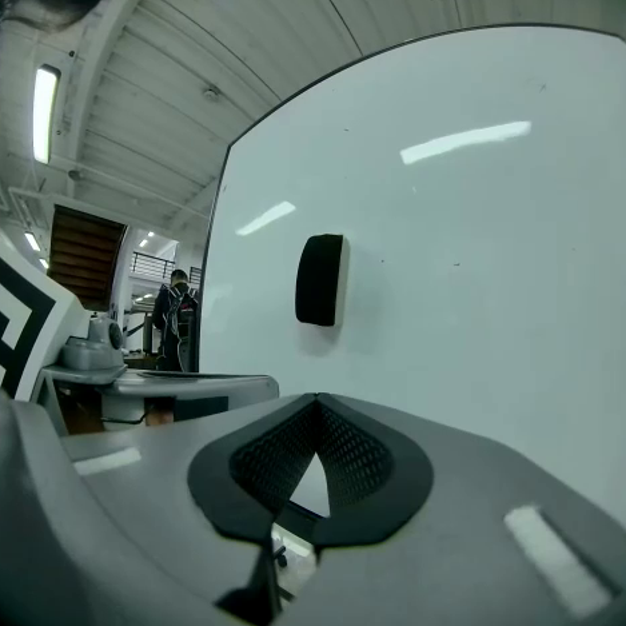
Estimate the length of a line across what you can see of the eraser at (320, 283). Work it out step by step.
Actual size ≈ 10.9 cm
Edges: (316, 324), (326, 234)
Apparent size = sqrt((326 - 316)^2 + (324 - 234)^2) = 91 px
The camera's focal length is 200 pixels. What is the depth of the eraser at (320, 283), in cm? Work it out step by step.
Depth = focal length * actual size / apparent size = 200 * 10.9 / 91 = 24.0 cm
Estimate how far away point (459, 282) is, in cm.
17.4
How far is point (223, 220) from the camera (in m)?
0.43
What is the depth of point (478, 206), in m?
0.17
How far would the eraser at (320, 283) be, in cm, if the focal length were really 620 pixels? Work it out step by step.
Depth = focal length * actual size / apparent size = 620 * 10.9 / 91 = 74.3 cm
